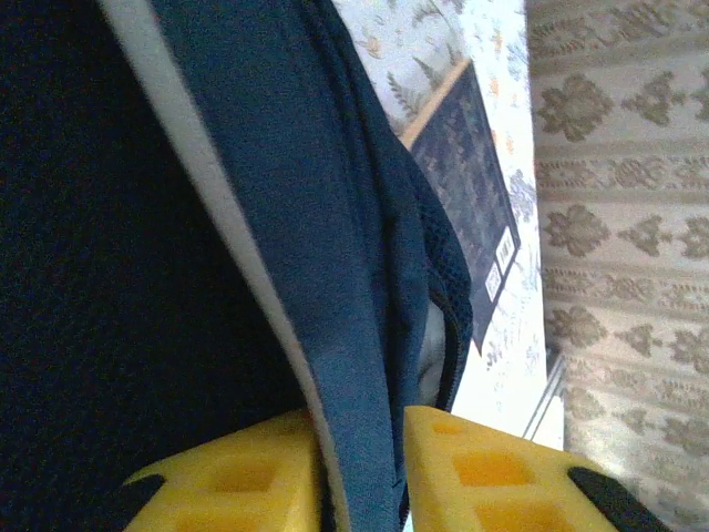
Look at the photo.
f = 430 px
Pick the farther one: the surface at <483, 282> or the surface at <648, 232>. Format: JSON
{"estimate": "surface at <648, 232>"}
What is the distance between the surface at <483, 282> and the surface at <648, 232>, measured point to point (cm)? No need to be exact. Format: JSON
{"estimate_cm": 25}
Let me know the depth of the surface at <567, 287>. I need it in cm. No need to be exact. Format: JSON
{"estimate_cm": 55}
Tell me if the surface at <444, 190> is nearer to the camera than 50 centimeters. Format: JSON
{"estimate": true}
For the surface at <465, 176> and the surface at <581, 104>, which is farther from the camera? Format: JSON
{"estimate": "surface at <581, 104>"}
